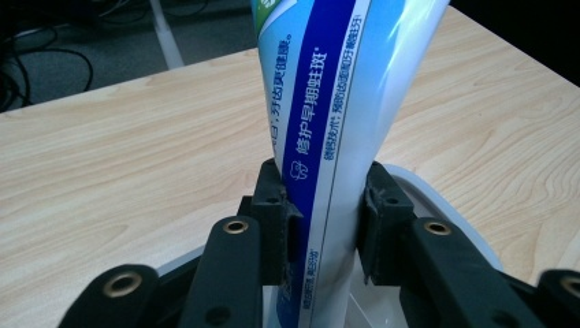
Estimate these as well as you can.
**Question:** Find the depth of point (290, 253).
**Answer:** 8.7 centimetres

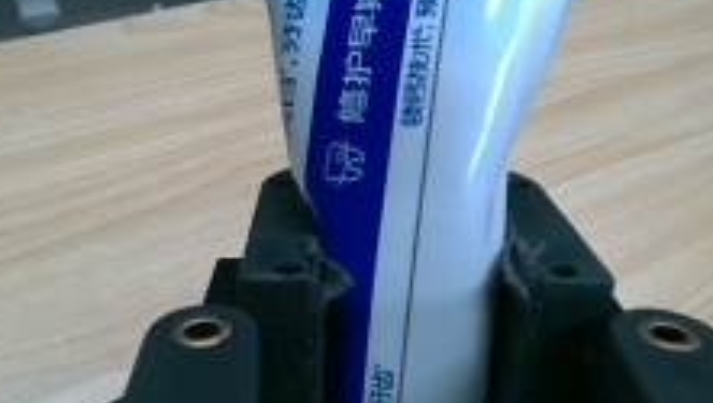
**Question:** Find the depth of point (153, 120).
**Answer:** 31.6 centimetres

